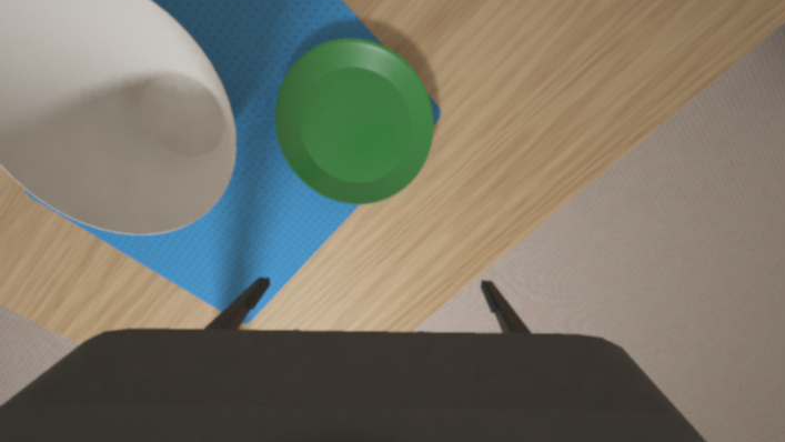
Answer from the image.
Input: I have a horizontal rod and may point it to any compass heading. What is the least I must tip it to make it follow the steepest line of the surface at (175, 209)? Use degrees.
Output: 63
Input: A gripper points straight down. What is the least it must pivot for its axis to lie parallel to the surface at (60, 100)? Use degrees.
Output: 28
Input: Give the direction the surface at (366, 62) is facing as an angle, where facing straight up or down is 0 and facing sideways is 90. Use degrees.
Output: 24
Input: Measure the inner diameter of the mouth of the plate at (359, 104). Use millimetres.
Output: 208
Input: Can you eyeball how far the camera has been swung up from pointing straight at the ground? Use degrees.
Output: 20
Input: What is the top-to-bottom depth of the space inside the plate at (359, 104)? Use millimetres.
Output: 14
